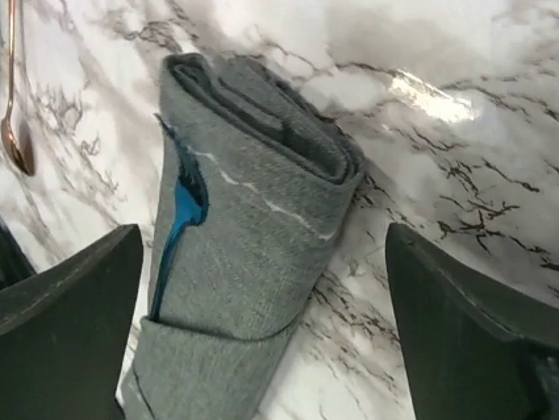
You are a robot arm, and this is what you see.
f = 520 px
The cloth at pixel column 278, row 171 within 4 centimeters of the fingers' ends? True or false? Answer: True
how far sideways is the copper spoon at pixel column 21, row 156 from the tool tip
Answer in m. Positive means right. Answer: -0.210
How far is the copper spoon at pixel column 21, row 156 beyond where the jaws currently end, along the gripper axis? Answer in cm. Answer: 20.3
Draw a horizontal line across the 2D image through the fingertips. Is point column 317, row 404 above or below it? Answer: Below
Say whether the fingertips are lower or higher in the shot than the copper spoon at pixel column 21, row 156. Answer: Lower
